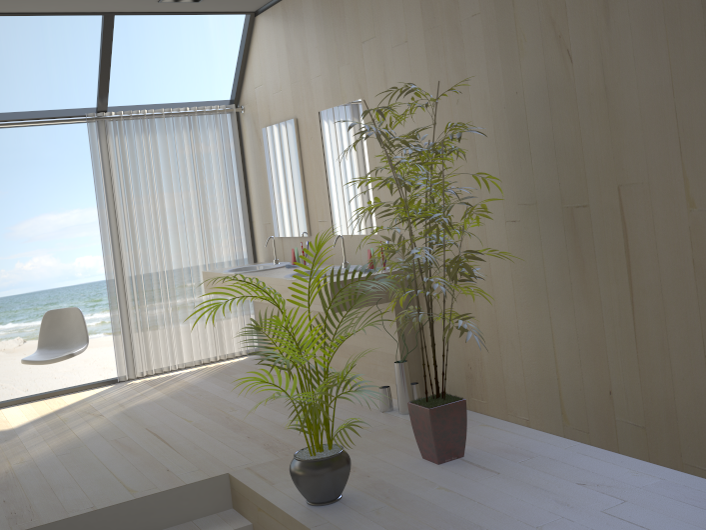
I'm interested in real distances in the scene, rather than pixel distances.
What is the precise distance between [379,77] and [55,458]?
284 centimetres

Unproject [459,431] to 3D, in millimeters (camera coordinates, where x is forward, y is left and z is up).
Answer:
(4105, -492, -757)

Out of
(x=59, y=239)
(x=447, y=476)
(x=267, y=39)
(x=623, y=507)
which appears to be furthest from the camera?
(x=59, y=239)

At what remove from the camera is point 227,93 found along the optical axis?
17.2 meters

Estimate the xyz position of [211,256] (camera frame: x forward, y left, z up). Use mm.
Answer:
(7336, 1152, 76)

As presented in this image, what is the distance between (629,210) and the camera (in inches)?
141

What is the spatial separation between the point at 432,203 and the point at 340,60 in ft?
6.83

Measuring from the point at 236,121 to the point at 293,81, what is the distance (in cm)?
109

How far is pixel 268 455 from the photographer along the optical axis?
461 centimetres

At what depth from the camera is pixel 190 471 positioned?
14.9 feet

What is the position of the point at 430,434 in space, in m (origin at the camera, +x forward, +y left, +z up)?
(4.06, -0.35, -0.76)

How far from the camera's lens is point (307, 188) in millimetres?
6467

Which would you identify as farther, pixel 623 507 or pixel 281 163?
pixel 281 163

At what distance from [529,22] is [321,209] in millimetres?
2663

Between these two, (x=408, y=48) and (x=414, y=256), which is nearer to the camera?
(x=414, y=256)

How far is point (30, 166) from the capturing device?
16427 mm

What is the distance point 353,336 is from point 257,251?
6.67 feet

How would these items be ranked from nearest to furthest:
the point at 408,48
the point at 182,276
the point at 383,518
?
the point at 383,518
the point at 408,48
the point at 182,276

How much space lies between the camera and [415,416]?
13.6ft

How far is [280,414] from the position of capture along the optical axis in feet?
17.8

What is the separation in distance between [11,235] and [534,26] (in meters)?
14.3

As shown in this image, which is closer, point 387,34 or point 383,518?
point 383,518

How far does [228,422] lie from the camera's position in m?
5.41
